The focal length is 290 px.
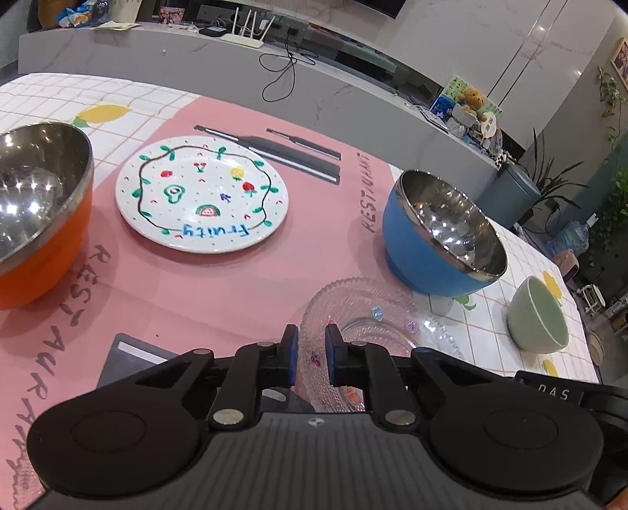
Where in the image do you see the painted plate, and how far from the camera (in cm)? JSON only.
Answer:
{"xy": [202, 194], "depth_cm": 21.5}

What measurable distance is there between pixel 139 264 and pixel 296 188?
0.161 m

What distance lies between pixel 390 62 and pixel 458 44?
0.385 m

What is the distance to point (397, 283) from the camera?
9.72 inches

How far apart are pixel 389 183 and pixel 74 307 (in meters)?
0.351

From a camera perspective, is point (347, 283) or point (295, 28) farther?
point (295, 28)

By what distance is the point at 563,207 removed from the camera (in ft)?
5.356

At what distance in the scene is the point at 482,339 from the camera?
0.250 metres

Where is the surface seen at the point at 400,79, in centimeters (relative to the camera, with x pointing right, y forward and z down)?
(43.9, 125.2, -94.2)

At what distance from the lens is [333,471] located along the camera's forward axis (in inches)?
1.72

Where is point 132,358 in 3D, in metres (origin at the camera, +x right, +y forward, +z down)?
(-0.098, 0.129, 0.052)

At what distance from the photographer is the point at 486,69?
3.595 ft

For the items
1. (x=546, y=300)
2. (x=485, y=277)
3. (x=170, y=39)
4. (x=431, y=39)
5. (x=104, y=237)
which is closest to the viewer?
(x=104, y=237)

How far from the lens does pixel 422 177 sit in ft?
0.830

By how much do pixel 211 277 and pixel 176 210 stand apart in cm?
6.1

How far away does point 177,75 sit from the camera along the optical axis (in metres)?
1.028

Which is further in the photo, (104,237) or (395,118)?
(395,118)

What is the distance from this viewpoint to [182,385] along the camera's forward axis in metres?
0.070
